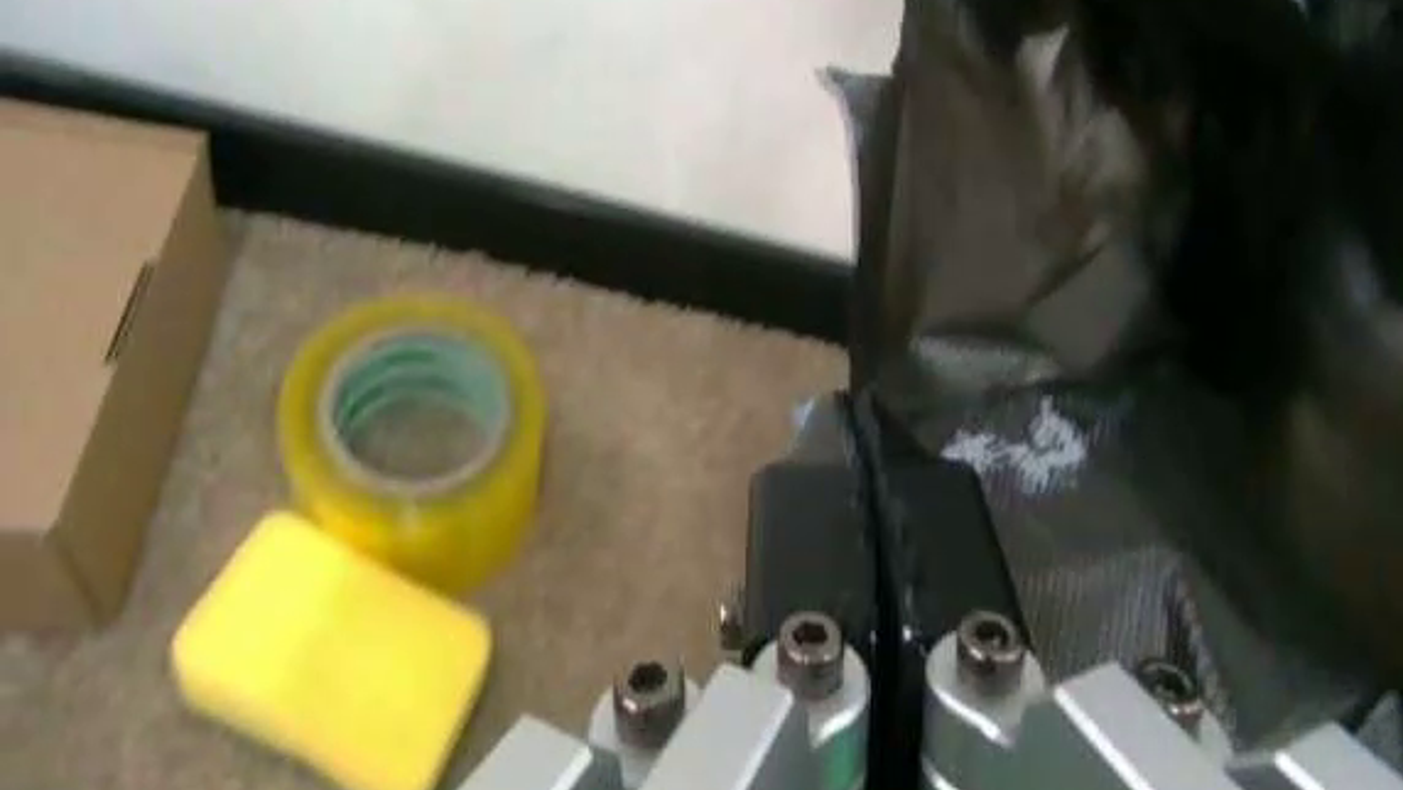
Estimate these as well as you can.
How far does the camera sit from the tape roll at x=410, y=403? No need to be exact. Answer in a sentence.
The range from the camera to the tape roll at x=410, y=403 is 43 cm.
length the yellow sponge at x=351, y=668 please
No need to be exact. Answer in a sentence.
The longest measurement of the yellow sponge at x=351, y=668 is around 11 cm.
